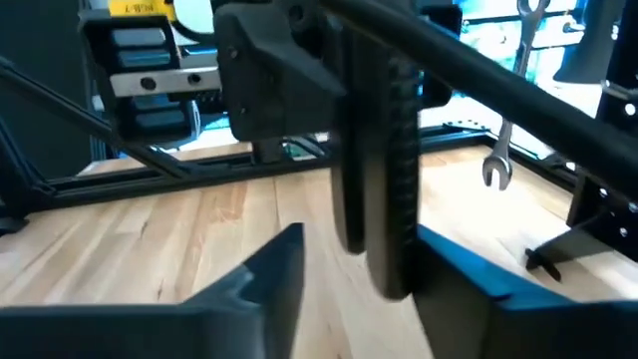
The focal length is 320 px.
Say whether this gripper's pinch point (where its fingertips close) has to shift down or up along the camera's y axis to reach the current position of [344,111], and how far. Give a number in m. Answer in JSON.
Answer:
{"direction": "up", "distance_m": 0.038}

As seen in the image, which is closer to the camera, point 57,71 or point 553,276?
point 553,276

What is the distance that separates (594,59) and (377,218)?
6.182 ft

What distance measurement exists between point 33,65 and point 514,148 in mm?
2422

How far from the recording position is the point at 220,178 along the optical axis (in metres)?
0.50

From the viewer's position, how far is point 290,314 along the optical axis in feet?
0.27

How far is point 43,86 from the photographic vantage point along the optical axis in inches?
16.10

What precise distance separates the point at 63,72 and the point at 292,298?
8.004 feet

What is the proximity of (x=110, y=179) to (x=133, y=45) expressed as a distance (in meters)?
0.46

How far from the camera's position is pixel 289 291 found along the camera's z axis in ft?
0.26

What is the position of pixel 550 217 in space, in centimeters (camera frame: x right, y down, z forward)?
(24.9, 4.2, 35.4)

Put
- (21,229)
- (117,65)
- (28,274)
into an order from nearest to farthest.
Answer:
(117,65), (28,274), (21,229)

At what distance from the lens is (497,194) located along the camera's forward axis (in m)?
0.41

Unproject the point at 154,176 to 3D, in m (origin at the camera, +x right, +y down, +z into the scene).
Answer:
(-0.270, -0.007, 0.508)

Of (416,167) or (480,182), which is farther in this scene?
(480,182)

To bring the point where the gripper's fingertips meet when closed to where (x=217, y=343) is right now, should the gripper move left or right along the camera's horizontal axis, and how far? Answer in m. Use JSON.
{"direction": "left", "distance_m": 0.024}

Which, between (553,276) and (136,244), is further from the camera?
(136,244)

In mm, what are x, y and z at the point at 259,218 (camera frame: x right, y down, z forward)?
(-81, 48, 403)

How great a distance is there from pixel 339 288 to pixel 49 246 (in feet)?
1.18

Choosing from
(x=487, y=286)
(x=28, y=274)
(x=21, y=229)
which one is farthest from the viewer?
(x=21, y=229)

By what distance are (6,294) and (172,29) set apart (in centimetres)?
35.2

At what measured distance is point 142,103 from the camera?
0.497ft

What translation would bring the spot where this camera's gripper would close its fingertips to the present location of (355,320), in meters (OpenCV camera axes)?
(0.014, 0.094, 0.149)

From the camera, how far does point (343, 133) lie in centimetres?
9.3

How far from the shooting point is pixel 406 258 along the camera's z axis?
9.0 centimetres

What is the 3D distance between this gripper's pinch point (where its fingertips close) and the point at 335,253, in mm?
231

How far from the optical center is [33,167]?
45.9 cm
